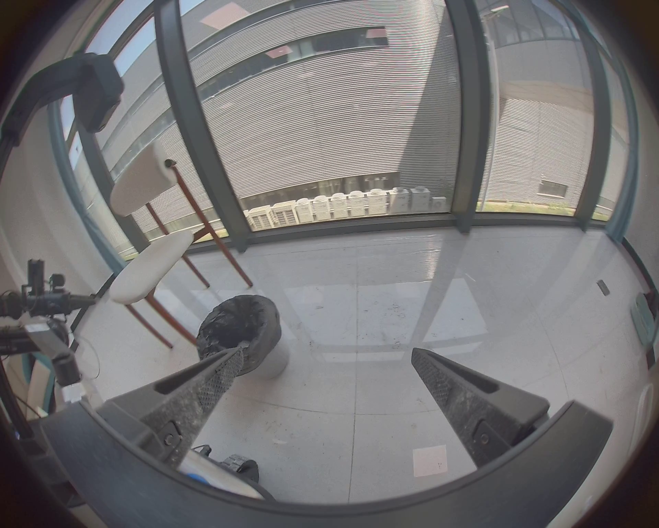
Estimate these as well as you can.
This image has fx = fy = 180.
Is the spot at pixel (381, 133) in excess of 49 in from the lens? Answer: no
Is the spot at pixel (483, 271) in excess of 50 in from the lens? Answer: no
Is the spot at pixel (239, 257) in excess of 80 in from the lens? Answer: no
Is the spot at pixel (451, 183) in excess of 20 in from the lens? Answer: yes
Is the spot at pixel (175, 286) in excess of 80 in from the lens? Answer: no
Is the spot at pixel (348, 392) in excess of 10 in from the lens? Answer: yes
